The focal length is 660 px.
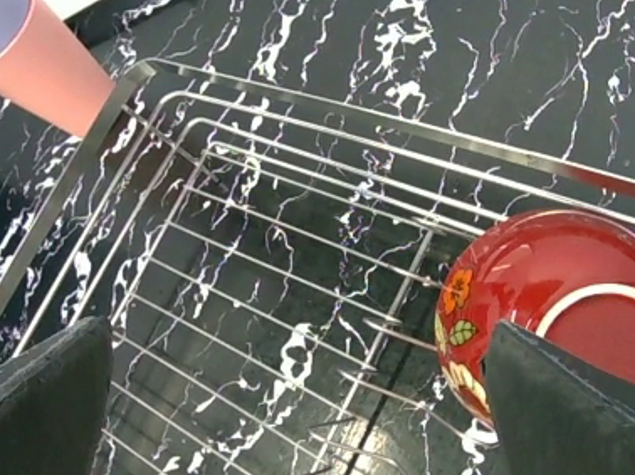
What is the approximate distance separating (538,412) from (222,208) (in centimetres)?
40.9

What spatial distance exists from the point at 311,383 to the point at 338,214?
0.119 m

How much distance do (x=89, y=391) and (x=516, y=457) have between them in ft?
0.284

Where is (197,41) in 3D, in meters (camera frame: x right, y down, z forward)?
(-0.107, -0.175, 0.586)

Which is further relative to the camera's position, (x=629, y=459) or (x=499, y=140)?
(x=499, y=140)

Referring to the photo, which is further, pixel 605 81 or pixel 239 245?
pixel 239 245

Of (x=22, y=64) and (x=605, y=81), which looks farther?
(x=22, y=64)

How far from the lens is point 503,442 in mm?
135

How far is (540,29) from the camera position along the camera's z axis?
457 millimetres

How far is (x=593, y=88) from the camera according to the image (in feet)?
1.398

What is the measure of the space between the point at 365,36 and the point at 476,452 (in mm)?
318

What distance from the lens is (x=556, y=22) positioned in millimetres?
454

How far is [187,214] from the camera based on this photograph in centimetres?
51.6

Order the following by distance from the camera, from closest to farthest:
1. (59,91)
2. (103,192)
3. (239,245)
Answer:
1. (239,245)
2. (59,91)
3. (103,192)

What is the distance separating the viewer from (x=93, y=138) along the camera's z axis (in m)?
0.430

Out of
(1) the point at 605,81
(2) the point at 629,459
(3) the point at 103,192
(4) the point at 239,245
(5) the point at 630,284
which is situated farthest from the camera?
(3) the point at 103,192

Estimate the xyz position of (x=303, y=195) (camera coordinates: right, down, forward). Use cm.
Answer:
(-1.1, -3.0, 48.0)

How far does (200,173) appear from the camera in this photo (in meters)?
0.527

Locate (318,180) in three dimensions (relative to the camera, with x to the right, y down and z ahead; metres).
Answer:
(0.000, -0.041, 0.481)

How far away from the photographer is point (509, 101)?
445 mm

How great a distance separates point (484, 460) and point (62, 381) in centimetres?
30.0

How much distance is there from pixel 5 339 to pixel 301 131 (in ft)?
0.991

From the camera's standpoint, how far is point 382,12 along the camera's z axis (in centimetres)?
51.7
